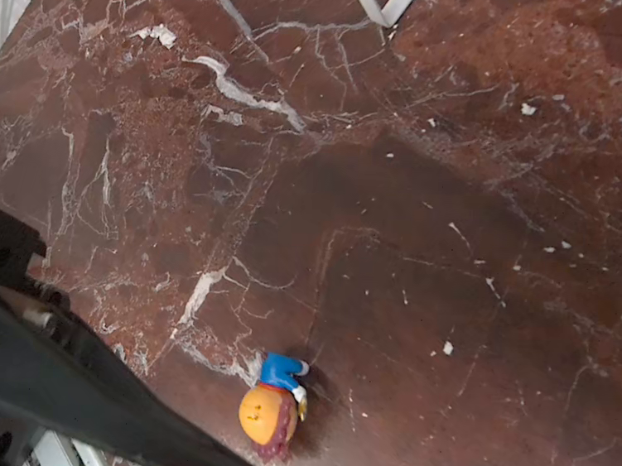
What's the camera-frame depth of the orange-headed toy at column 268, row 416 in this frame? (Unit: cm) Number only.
28.2

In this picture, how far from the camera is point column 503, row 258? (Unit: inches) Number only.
11.5

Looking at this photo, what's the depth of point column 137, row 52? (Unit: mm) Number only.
438

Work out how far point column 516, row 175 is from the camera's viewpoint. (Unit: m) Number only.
0.300

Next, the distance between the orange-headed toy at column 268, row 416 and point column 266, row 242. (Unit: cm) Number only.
9.8

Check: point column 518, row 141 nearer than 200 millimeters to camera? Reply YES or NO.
NO

